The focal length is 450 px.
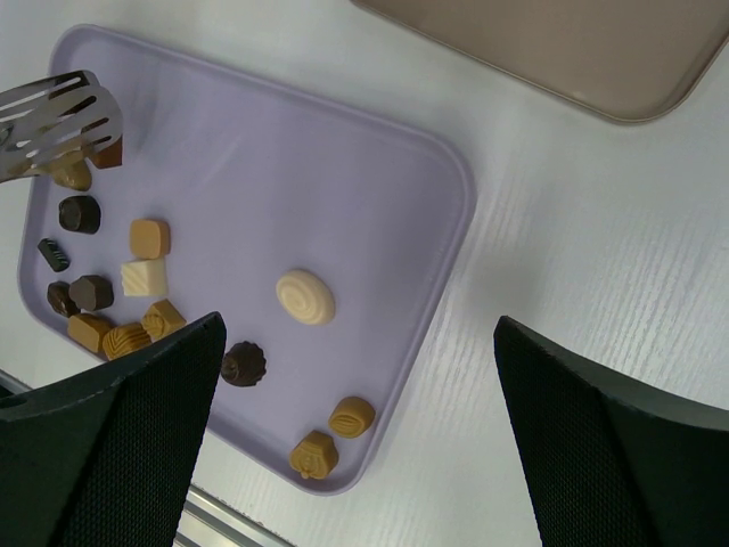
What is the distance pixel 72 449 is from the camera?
7.3cm

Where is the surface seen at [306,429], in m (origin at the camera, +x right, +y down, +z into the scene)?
(-0.037, 0.098, 0.279)

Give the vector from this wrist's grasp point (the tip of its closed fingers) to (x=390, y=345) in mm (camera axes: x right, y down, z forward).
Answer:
(16, 23, 103)

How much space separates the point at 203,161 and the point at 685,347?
28.5cm

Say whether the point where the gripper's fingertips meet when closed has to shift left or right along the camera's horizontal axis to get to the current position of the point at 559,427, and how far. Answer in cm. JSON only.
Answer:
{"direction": "right", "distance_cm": 4.7}

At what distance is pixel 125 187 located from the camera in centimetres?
31.1

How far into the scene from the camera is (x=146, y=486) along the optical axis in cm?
9.8

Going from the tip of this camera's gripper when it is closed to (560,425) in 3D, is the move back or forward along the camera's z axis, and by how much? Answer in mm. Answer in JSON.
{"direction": "back", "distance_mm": 49}

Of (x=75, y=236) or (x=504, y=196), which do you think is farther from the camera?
(x=75, y=236)

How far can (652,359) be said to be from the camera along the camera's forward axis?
8.20 inches

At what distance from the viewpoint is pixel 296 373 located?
0.276 meters

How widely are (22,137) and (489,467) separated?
300 mm

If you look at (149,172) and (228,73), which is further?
(149,172)

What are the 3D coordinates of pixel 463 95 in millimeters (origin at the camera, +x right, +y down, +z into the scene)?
(49, -91, 227)

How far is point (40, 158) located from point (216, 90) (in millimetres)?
105

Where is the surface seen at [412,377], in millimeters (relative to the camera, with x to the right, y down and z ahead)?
(26, 59, 251)

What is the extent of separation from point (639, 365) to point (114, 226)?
0.338m

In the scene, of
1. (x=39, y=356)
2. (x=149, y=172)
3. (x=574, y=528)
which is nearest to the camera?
(x=574, y=528)

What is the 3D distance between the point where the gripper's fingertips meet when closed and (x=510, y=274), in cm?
11.0

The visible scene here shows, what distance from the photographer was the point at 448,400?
245 millimetres

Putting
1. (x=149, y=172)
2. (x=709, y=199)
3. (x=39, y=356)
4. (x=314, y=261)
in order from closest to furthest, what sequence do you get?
(x=709, y=199), (x=314, y=261), (x=149, y=172), (x=39, y=356)

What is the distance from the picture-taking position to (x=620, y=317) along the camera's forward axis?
21.1 cm

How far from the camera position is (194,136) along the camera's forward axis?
28.6cm

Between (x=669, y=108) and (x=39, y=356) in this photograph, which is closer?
(x=669, y=108)

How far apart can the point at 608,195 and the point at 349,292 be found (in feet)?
0.465

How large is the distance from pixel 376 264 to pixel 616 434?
18.0 centimetres

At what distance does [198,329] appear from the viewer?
0.130 metres
